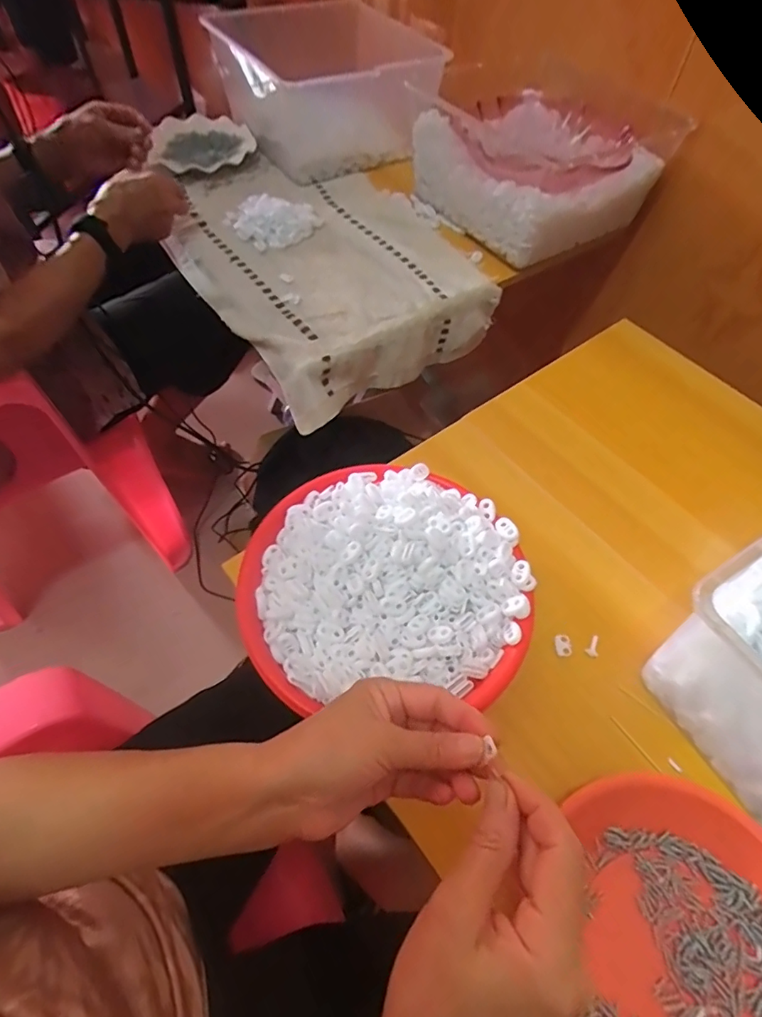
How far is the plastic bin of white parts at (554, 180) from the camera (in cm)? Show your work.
Edge pixels: (412, 164), (664, 164)
True span ≈ 35.9 cm
Apparent span = 664 - 412 = 252 px
Focal length ≈ 520 px
Depth = focal length × true span / apparent span = 520 × 35.9 / 252 = 74.1 cm
